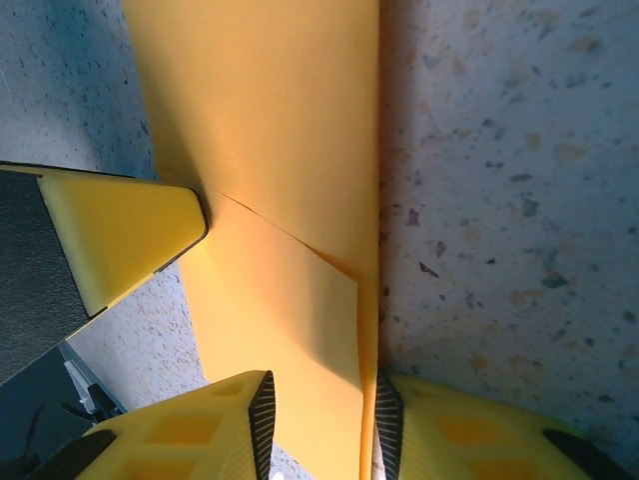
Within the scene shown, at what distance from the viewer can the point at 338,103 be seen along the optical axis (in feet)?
0.235

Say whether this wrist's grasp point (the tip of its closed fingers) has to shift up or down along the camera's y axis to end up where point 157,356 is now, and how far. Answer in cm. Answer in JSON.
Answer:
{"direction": "down", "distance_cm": 3.1}

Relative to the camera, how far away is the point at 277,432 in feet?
0.476

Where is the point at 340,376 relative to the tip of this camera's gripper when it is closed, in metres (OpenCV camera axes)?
(0.004, 0.000, 0.008)

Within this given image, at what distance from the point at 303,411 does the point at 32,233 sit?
0.292 ft

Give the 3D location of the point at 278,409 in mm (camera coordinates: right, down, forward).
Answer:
(-15, 58, 136)

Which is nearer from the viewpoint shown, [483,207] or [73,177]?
[483,207]

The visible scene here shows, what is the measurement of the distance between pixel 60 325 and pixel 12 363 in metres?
0.014

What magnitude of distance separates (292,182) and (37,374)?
718mm

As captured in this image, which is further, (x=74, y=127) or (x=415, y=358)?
(x=74, y=127)

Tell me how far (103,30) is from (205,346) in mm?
122

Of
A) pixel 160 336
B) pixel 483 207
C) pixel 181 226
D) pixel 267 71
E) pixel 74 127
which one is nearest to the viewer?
pixel 483 207

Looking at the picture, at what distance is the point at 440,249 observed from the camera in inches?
2.71

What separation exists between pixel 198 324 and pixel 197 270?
0.105 feet

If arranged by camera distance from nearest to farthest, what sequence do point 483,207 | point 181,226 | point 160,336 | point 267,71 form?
point 483,207
point 267,71
point 181,226
point 160,336

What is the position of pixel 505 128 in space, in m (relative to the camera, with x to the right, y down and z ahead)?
(0.026, -0.016, 0.054)

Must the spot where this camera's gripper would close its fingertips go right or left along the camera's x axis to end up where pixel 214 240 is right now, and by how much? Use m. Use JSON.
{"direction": "left", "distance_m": 0.035}

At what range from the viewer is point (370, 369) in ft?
0.302

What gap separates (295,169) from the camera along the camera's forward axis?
8.5cm

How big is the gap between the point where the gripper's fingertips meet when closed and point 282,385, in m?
0.039

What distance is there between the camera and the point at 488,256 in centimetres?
6.3

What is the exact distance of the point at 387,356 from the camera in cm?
8.9

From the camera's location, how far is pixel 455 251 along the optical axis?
0.220 feet

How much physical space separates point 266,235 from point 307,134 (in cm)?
3.2

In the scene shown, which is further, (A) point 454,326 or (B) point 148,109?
(B) point 148,109

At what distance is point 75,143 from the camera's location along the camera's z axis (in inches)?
7.59

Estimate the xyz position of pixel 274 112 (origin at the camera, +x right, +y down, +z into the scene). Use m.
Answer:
(-0.010, -0.028, 0.084)
